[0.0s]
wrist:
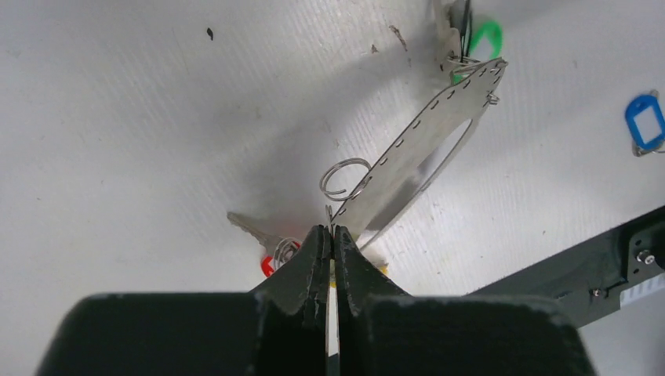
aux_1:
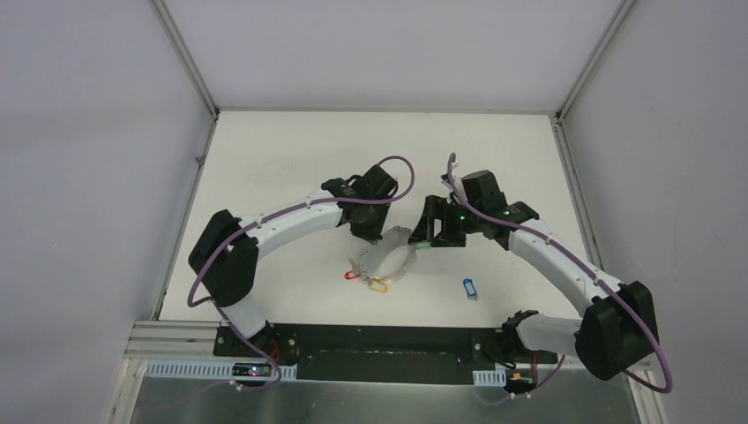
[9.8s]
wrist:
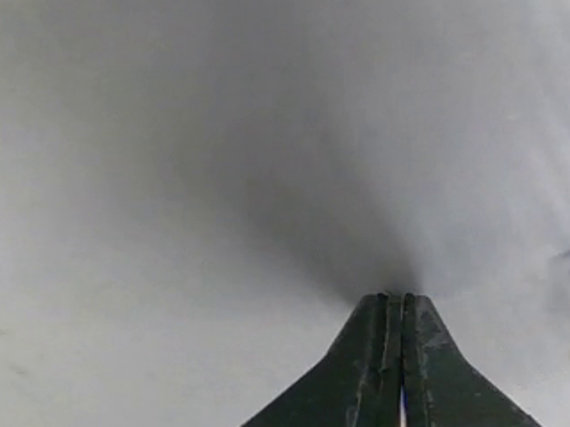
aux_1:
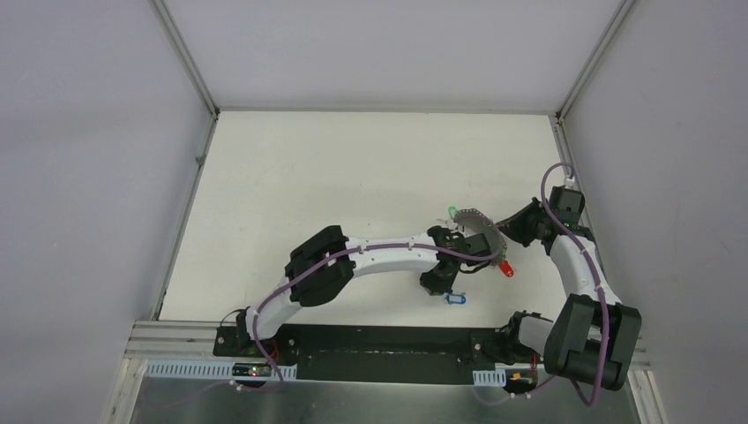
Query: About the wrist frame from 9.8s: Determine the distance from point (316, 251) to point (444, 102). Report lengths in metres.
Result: 0.037 m
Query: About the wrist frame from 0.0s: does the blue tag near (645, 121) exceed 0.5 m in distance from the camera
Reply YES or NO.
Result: NO
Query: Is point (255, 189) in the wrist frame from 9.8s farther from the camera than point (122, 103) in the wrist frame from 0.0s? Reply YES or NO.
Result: NO
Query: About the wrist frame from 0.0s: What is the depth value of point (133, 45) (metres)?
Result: 0.174 m
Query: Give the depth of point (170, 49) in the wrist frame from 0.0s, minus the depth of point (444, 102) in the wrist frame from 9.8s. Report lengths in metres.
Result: 0.065 m
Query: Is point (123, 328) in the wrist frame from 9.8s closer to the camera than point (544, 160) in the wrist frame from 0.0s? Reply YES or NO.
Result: YES
